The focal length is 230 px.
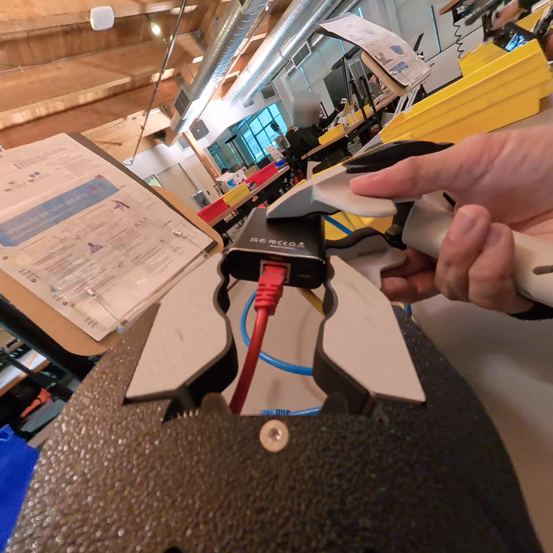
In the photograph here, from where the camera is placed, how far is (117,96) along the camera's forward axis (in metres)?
4.630

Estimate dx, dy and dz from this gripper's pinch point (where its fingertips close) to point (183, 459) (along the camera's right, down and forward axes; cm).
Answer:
(-1.8, 4.7, -9.8)

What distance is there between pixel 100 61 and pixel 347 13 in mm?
4368

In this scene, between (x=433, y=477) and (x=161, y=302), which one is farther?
(x=161, y=302)

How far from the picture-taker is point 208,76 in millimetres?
4199

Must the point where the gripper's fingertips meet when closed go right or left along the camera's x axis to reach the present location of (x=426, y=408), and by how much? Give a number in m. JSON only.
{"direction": "right", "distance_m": 0.038}

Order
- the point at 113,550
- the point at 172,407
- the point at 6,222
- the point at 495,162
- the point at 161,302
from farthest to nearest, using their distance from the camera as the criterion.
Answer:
1. the point at 6,222
2. the point at 495,162
3. the point at 161,302
4. the point at 172,407
5. the point at 113,550

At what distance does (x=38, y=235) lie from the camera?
0.410 meters

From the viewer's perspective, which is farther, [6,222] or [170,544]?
[6,222]

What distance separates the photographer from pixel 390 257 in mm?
162

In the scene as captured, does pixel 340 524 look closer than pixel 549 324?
Yes

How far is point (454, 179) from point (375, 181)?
0.039 m

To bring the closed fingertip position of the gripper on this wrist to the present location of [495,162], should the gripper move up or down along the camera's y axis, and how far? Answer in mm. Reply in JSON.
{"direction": "up", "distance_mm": 44}

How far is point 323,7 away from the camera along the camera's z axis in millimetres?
4865

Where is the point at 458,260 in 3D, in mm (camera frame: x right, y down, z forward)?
(87, -8, 111)

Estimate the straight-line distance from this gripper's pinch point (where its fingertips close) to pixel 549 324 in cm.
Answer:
19.9

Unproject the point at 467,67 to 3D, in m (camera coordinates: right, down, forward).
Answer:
(0.844, -0.927, 1.028)

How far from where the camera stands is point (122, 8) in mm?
2634

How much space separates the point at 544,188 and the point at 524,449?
135mm

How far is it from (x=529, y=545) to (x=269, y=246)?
11.4cm

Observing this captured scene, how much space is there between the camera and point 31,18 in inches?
86.63

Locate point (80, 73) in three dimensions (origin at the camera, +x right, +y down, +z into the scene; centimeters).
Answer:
(-283.5, -293.5, 336.1)

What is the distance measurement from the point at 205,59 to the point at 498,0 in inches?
177.09

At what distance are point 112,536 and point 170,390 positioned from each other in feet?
0.088

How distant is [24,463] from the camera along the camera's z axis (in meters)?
0.272

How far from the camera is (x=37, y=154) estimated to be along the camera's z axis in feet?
1.610

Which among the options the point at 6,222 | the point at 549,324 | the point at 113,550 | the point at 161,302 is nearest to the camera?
the point at 113,550
